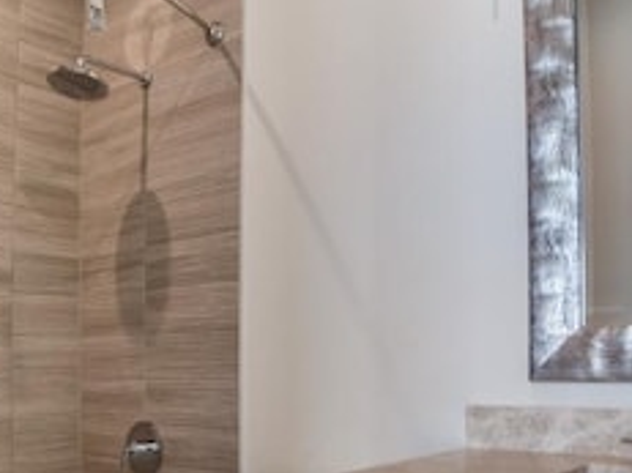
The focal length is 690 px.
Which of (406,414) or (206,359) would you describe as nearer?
(406,414)

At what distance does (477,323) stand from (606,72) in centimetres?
63

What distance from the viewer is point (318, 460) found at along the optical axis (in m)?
1.94

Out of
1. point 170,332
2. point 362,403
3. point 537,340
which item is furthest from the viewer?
point 170,332

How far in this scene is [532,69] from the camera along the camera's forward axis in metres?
1.71

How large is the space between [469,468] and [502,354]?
0.41 metres

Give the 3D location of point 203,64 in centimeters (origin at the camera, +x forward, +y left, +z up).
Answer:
(242, 37, 53)

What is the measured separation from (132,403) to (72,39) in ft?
4.61

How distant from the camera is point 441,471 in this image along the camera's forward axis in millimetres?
1266

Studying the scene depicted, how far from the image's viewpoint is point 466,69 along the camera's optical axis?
1.83 metres

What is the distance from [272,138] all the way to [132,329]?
0.85m

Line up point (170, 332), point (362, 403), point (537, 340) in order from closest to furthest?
point (537, 340), point (362, 403), point (170, 332)

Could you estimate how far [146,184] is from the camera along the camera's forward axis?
250cm

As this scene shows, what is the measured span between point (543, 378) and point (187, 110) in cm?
148

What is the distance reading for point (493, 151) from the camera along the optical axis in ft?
5.75

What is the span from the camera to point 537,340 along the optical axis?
62.6 inches

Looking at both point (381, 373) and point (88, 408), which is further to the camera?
point (88, 408)

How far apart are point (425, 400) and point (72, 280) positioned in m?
1.54

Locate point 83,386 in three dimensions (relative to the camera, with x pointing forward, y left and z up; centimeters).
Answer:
(258, 89, -59)

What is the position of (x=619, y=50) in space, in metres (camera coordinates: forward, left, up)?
(1.67, -0.68, 0.39)

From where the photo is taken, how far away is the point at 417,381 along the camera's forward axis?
1.78 meters

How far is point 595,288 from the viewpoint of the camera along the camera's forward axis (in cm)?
157
